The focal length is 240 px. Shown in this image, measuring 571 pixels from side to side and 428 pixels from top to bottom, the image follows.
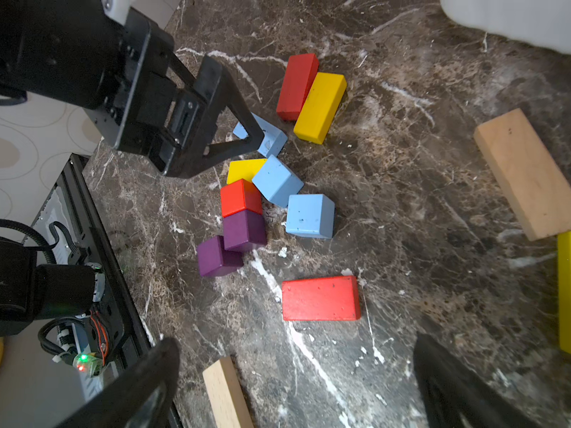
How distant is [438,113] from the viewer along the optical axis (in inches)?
7.16

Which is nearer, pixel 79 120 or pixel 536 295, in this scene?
pixel 536 295

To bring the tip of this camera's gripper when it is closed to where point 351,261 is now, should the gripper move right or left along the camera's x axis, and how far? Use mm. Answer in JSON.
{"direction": "right", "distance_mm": 49}

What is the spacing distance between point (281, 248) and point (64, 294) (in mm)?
285

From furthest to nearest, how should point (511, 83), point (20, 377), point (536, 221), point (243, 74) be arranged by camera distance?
point (20, 377) → point (243, 74) → point (511, 83) → point (536, 221)

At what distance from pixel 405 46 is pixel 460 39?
0.041 meters

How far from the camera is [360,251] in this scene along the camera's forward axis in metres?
0.191

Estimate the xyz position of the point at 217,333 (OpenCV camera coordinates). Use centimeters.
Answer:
(-6.8, 11.2, 24.5)

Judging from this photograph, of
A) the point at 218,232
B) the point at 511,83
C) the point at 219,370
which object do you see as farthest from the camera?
the point at 218,232

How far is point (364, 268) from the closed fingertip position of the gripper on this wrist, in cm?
10.9

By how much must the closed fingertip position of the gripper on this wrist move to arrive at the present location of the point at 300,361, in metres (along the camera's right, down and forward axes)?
(0.008, 0.063, 0.102)

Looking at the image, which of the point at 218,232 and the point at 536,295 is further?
the point at 218,232

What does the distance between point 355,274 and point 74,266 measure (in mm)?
361

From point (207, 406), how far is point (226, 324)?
2.81 inches

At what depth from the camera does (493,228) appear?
0.152 metres

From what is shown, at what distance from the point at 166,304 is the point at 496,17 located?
38.5 cm

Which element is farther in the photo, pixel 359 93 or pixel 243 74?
pixel 243 74

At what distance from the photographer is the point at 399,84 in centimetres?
20.2

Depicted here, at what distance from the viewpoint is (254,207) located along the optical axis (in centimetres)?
23.3

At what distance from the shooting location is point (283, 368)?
0.204m

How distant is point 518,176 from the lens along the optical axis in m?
0.140

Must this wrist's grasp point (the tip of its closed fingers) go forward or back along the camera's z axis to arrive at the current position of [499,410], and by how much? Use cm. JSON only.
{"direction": "back", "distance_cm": 3.7}

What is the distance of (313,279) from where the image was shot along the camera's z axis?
191mm

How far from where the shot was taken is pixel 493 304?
0.475ft

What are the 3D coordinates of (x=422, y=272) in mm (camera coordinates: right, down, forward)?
(98, 39, 167)

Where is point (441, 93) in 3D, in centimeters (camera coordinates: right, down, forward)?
(12.3, -8.9, 18.4)

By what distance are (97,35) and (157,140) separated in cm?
5.1
